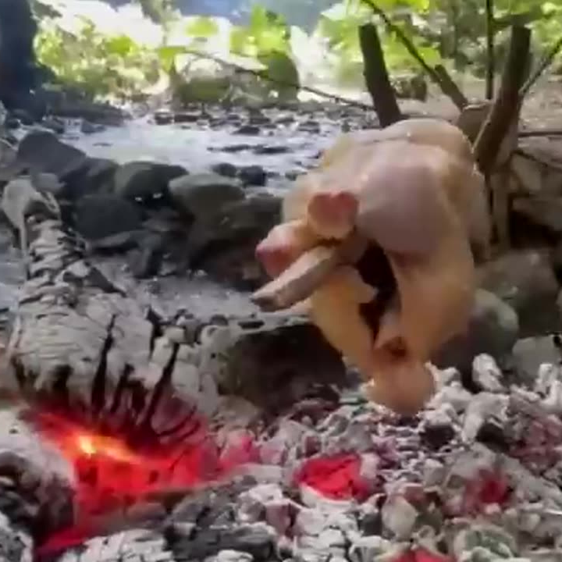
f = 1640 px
Query: For a two-finger grasp, how wide is the wooden spit skewer near (307, 274)?
Result: 0.03 meters.
Query: How far into the scene is the wooden spit skewer near (307, 274), counting from the camera?
Result: 1.51 meters.
Query: Camera distance of the vertical wooden stick near (503, 126)?
Result: 2.17 meters.
Query: What would you say the width of the vertical wooden stick near (503, 126) is?
Result: 0.03 meters.
